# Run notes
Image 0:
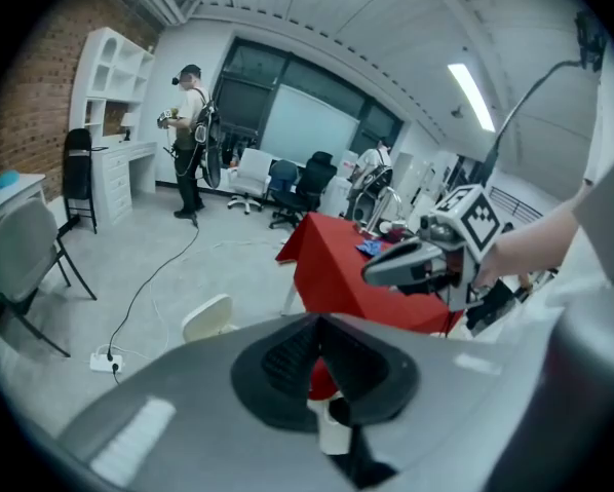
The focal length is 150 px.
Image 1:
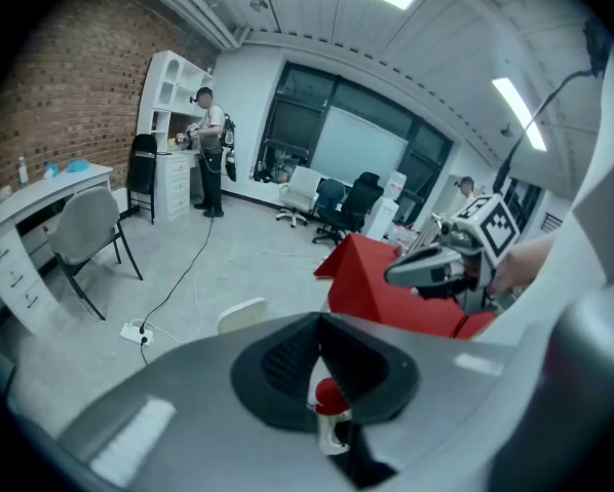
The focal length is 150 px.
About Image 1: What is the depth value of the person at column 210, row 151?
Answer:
Approx. 150.3 centimeters
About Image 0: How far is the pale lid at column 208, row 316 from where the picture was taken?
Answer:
Approx. 39.3 centimeters
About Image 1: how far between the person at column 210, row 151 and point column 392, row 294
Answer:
Approx. 217.3 centimeters
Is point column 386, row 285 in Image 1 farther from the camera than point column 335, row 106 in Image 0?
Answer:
No
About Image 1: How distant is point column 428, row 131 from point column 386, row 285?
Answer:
Approx. 370.6 centimeters
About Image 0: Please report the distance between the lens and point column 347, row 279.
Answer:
Approx. 39.5 centimeters
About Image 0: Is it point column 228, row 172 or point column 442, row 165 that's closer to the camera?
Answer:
Point column 228, row 172
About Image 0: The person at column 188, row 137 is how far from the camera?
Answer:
Approx. 110.7 centimeters
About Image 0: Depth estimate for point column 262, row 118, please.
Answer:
Approx. 204.0 centimeters
